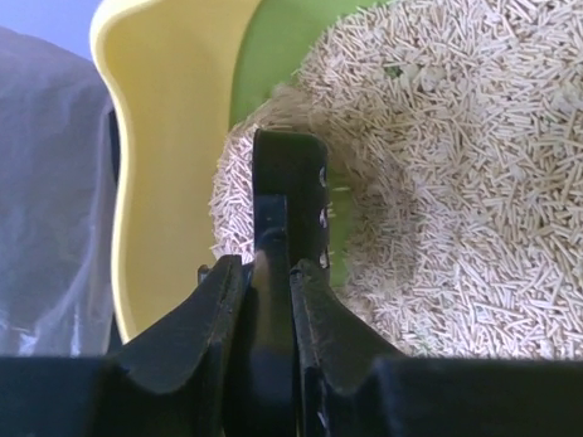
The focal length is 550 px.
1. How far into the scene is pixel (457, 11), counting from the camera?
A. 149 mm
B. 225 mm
B
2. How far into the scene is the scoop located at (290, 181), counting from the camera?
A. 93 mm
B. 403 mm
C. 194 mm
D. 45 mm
C
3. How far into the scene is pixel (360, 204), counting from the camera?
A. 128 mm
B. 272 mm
B
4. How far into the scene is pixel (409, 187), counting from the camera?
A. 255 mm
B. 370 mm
A
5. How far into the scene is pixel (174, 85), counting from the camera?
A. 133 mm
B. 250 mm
B
